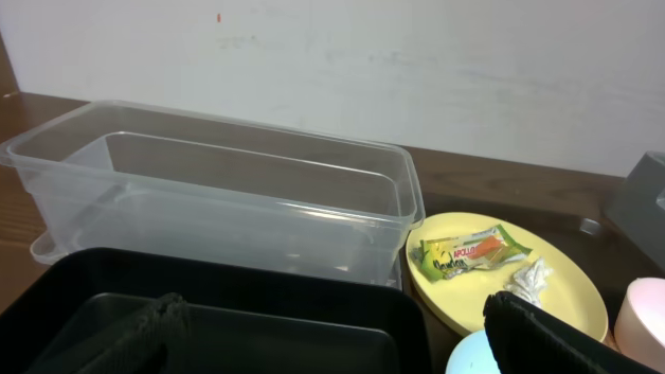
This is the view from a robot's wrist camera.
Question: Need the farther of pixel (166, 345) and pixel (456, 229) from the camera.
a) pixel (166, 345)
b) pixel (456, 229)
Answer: b)

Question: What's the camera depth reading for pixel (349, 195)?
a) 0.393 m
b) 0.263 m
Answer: a)

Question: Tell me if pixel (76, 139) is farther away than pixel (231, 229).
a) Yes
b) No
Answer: a)

